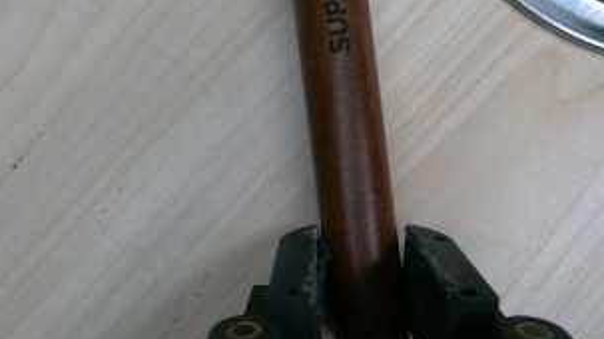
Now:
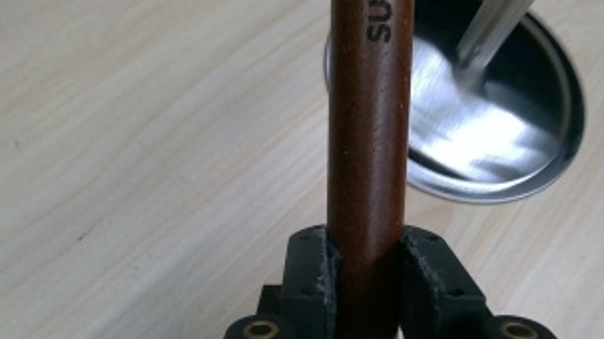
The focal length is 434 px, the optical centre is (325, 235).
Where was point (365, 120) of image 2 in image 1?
moved
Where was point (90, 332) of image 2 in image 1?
[51, 309]
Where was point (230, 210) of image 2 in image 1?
[242, 104]
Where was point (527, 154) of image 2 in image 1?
out of view
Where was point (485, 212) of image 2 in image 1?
out of view
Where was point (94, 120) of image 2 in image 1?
out of view
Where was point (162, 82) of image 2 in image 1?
out of view
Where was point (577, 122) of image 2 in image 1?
out of view
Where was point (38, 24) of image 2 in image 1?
out of view
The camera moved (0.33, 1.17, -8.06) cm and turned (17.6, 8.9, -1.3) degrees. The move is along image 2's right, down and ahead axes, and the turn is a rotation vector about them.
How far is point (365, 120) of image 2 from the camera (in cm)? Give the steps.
Same point in image 1: it moved, so can't triangulate
Estimated depth: about 8.9 cm
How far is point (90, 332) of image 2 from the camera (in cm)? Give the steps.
Same point in image 1: (51, 309)
Lens distortion: small
Without the rotation = (51, 309) rotated by (-17.6, -8.9, 1.3) degrees = (-100, 471)
Shift in x = -100 - 90 = -190 px
Pixels from centre = -100 - 325 = -425 px
Depth = (focal length * move right - pixels from centre * move ahead) / shift = (434 * 0.33 - (-425) * (-8.06)) / (-190) = (143.22 - 3425.5) / (-190) = -3282.28 / (-190) = 17.3 cm
